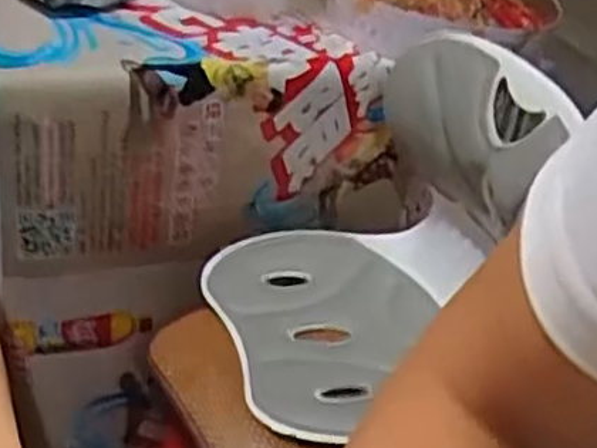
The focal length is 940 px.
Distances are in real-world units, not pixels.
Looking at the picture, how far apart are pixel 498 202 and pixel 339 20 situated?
1.115 feet

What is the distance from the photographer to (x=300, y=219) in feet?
3.970

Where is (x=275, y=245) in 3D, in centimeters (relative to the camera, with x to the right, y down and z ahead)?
(-2.9, 2.6, 115.4)

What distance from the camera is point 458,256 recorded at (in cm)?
116.2

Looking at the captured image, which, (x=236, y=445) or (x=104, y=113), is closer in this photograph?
(x=236, y=445)

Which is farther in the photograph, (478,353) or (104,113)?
(104,113)

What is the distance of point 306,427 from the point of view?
0.920m

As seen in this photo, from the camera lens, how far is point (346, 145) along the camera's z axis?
3.908 feet

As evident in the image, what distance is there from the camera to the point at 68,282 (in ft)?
3.691

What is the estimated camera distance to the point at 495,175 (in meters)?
1.000

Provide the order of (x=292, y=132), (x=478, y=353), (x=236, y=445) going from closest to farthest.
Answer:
1. (x=478, y=353)
2. (x=236, y=445)
3. (x=292, y=132)

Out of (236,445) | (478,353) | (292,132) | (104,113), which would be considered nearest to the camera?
(478,353)

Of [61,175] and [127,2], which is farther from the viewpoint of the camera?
[127,2]

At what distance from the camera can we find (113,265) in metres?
1.133

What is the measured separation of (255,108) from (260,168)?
3.24 inches

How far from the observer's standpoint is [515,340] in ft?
1.079

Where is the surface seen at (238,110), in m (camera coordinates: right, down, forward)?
(-0.071, -0.133, 1.101)

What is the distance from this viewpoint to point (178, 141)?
108.3 centimetres

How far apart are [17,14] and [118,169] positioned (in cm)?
25.0

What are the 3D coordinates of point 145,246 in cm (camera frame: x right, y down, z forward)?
(-18.7, 2.8, 114.2)

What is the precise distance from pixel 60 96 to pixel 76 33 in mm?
133

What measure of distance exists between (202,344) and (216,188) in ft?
0.749

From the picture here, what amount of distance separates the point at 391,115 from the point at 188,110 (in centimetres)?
27.2
